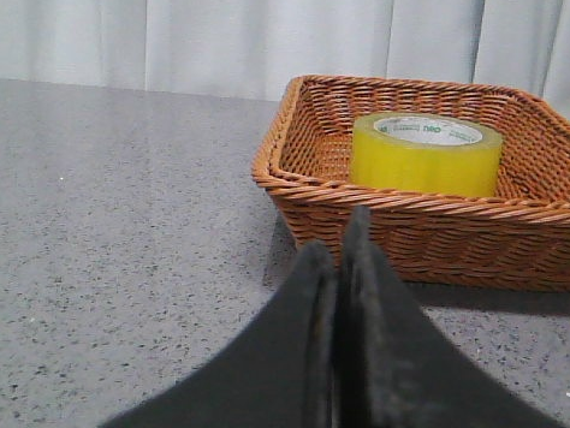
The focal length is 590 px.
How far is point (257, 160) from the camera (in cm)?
33.1
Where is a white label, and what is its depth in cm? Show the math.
Position in the image: (413, 129)
Edges: (374, 126), (483, 135)
Size in the image = sqrt((483 - 374)**2 + (135 - 126)**2) = 109 px
Physical size ~ 8.3 cm
Distance = focal length * physical size / size in the image = 590 * 8.3 / 109 = 44.9 cm
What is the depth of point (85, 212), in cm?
41.0
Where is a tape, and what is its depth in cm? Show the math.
Position in the image: (421, 153)
Edges: (352, 146), (497, 160)
Size in the image = sqrt((497 - 352)**2 + (160 - 146)**2) = 146 px
Physical size ~ 10.3 cm
Distance = focal length * physical size / size in the image = 590 * 10.3 / 146 = 41.6 cm
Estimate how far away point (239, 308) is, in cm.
31.1
